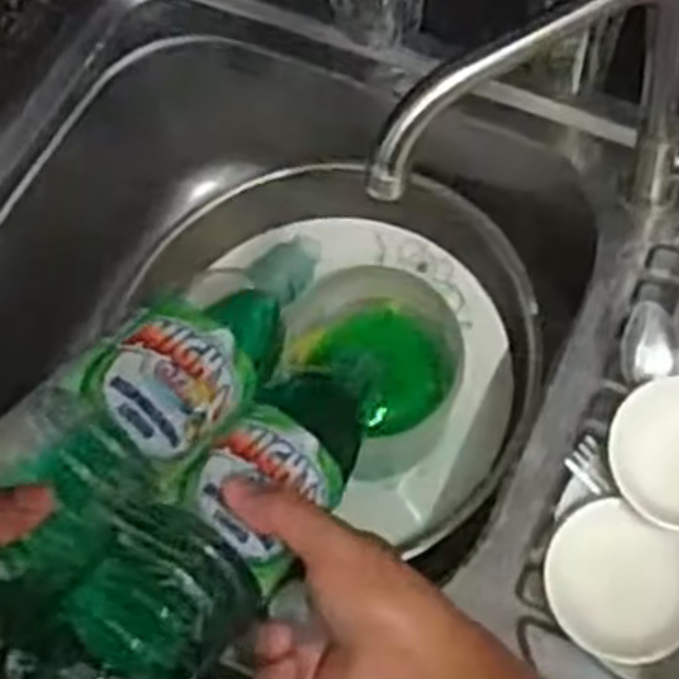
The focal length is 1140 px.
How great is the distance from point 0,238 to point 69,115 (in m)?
0.104

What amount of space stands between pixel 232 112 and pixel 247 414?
0.383 m

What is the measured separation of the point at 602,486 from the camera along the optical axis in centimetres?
63.5

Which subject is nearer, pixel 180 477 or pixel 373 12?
pixel 180 477

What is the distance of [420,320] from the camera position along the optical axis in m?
0.754

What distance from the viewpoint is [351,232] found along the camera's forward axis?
2.807 ft

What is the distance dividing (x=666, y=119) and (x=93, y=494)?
0.373m

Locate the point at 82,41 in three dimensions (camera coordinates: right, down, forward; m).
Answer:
(-0.181, -0.213, 0.825)

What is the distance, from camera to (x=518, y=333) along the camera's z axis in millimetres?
801

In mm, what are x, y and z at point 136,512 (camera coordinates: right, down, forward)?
(-91, 78, 552)

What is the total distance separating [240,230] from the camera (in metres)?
0.892

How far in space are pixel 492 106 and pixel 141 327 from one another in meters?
0.324

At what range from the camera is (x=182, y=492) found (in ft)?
1.900

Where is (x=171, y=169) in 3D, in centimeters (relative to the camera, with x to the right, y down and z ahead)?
(-13.2, -13.7, 92.2)

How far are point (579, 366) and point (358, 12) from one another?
0.992 ft

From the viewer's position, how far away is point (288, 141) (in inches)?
36.91

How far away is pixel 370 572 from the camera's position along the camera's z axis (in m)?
0.547

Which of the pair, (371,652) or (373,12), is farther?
(373,12)

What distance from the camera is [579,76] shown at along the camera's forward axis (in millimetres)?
744

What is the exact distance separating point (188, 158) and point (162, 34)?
0.114 metres
